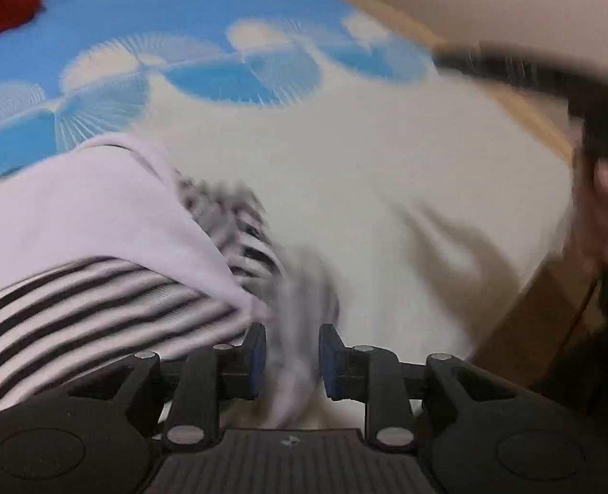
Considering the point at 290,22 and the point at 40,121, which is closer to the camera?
the point at 40,121

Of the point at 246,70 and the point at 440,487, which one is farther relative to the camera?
the point at 246,70

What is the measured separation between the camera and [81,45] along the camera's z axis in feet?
1.577

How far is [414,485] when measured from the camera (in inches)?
1.85

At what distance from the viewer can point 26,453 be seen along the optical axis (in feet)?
0.138

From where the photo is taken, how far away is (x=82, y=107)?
0.384m

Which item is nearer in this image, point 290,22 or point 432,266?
point 432,266

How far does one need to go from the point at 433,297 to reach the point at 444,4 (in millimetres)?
1140

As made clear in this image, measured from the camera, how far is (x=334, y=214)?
14.38 inches

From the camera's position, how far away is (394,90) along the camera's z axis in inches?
23.19

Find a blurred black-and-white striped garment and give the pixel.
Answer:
(79,267)

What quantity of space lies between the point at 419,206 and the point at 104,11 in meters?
0.786

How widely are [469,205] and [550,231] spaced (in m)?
0.168

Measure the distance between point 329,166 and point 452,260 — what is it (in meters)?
0.177

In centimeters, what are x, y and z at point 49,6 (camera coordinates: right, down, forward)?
(-66.1, -63.1, 58.7)

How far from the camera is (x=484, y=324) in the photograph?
1.077 ft

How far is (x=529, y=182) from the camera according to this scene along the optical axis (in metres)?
0.527

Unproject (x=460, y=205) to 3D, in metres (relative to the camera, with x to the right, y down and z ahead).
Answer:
(0.204, -0.053, 0.430)

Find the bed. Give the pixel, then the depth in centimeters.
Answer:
(375, 175), 42.3 centimeters
